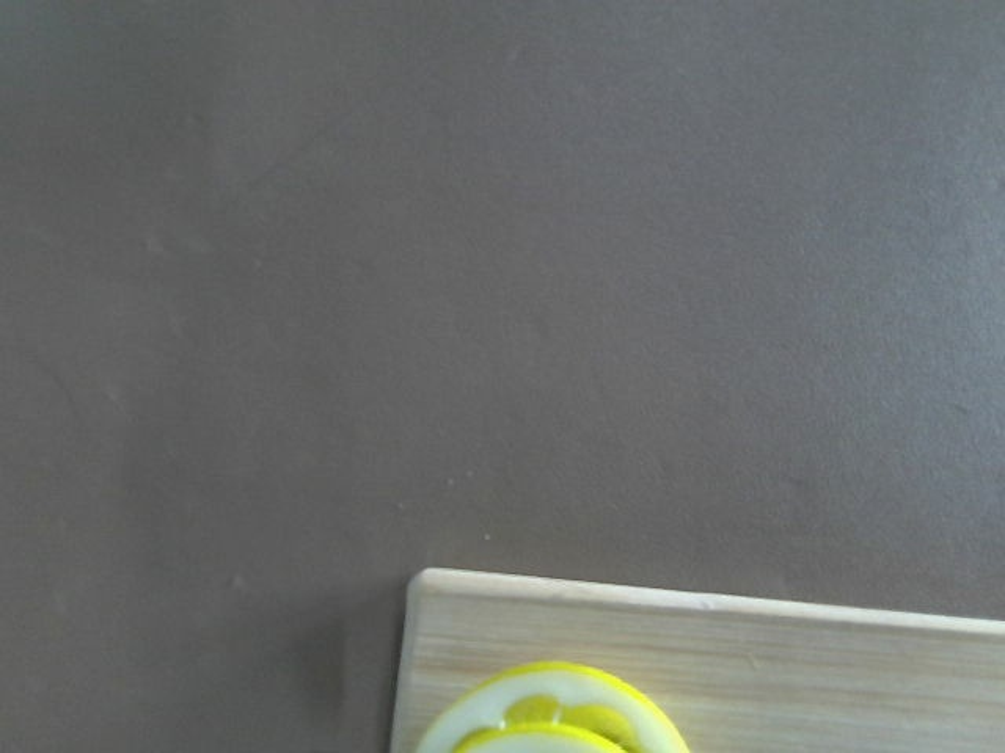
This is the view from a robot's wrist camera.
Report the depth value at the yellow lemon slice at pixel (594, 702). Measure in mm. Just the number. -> 144
